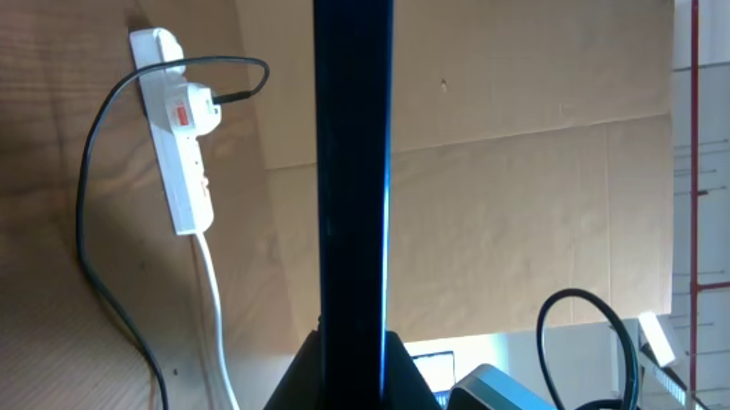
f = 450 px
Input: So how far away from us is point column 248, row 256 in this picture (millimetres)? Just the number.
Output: 711
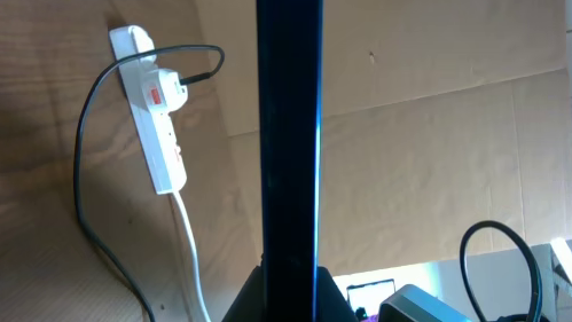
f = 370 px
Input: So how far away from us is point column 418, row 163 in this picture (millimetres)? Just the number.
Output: 882
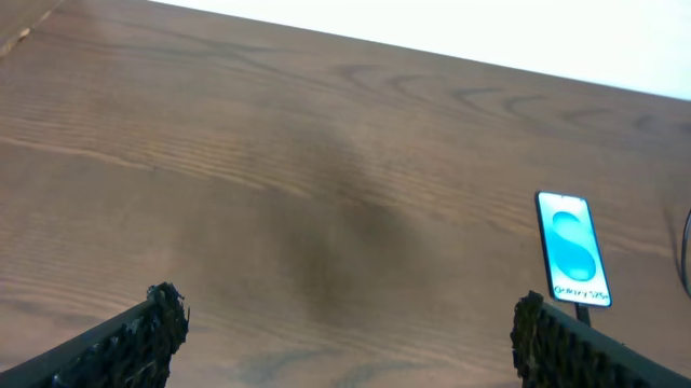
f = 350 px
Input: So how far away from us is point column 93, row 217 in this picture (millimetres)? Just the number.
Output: 426
